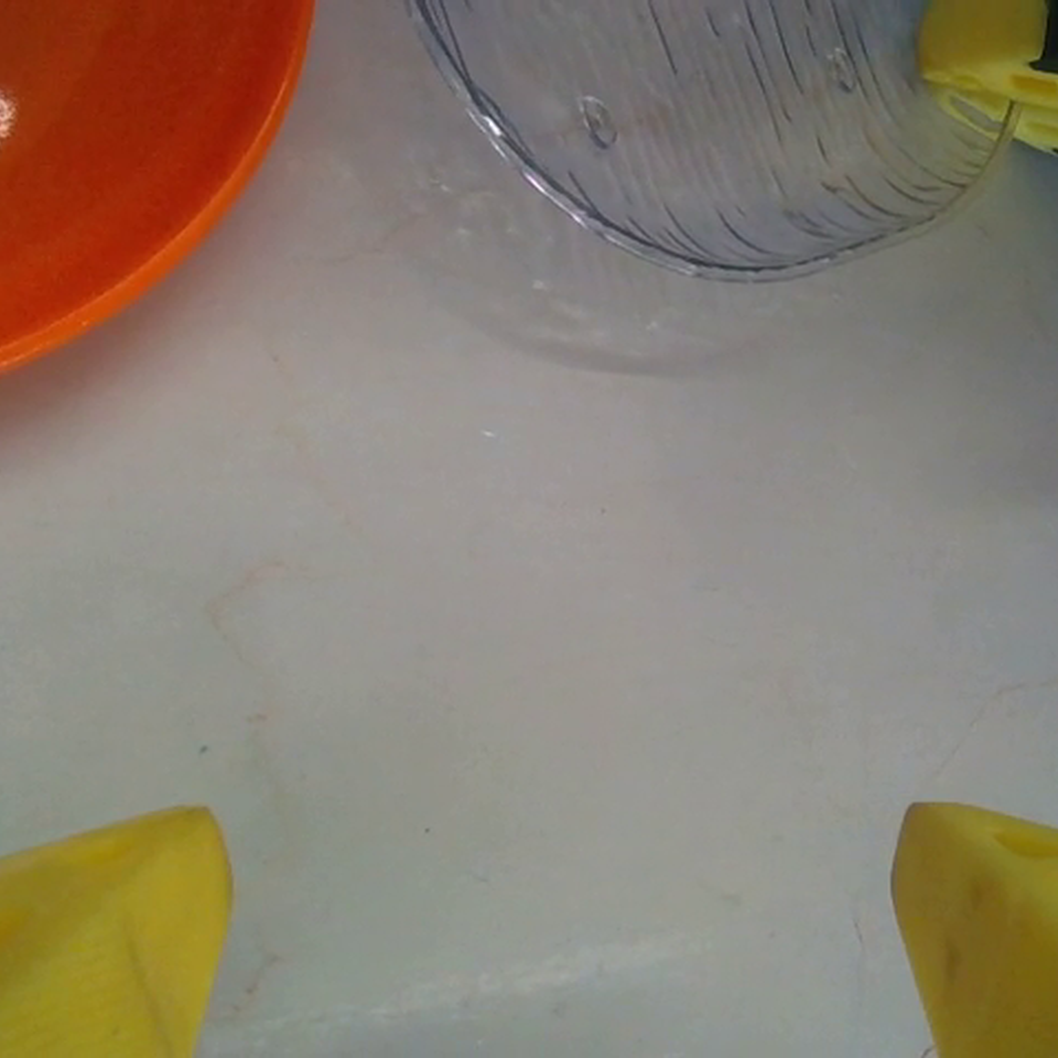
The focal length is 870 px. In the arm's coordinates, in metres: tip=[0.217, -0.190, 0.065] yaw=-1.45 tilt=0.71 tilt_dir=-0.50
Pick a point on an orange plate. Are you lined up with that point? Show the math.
Orange plate: pixel (16, 177)
Spot straight below the gripper: (423, 781)
Error right in the image ≈ -0.058 m
Error up in the image ≈ 0.084 m
Image right, in the arm's axes = (cos(yaw), sin(yaw)) = (cos(-1.45), sin(-1.45)) = (0.121, -0.993)
Image up, in the arm's axes = (-sin(yaw), cos(yaw)) = (0.993, 0.121)
Move = error right × image right + error up × image up = -0.058 × (0.121, -0.993) + 0.084 × (0.993, 0.121) = (0.076, 0.068) m
New position = tip + move = (0.217, -0.190) + (0.076, 0.068) = (0.293, -0.122) m
Length of the move = √(0.076² + 0.068²) = 0.102 m
Lined up (within 0.02 m)? 0.102 ≥ 0.02, so no
